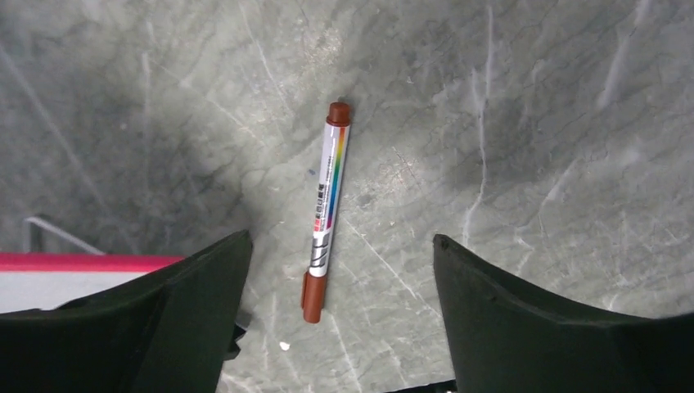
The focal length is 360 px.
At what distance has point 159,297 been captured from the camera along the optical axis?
0.082 meters

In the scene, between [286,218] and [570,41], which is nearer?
[570,41]

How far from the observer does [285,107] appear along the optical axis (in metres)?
0.164

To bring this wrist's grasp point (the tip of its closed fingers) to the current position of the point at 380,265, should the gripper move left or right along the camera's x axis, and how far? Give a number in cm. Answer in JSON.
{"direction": "right", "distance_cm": 2.1}

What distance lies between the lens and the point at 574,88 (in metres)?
0.134

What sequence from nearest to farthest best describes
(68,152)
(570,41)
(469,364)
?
(469,364) → (570,41) → (68,152)

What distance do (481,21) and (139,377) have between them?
14.8 centimetres

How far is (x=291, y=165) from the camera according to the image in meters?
0.180

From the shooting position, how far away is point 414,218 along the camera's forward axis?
180 millimetres

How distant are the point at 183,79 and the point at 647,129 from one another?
0.199 meters

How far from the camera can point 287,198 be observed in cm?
19.1

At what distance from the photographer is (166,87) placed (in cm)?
17.1

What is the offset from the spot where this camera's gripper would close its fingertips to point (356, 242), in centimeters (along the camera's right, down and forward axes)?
(0.7, 0.8, 4.7)

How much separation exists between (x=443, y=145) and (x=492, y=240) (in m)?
0.057

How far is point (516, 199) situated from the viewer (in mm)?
162

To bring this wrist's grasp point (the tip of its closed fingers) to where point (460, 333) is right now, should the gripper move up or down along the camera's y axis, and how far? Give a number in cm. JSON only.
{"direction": "down", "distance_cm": 2.5}

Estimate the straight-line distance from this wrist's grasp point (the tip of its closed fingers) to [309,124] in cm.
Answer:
5.6

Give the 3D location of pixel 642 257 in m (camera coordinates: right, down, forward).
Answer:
(0.135, 0.029, 0.164)

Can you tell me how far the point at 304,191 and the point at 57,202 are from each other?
0.179m

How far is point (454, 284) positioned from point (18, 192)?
289mm

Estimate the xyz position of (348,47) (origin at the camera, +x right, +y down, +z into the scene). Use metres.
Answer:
(-0.002, -0.060, 0.144)

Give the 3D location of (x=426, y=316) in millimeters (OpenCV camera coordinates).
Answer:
(44, 74, 215)

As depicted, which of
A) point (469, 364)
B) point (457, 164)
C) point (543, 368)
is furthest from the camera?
point (457, 164)

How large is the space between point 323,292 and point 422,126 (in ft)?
0.386

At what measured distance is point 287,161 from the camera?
0.178 m

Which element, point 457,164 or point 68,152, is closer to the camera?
point 457,164

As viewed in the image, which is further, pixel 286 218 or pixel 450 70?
pixel 286 218
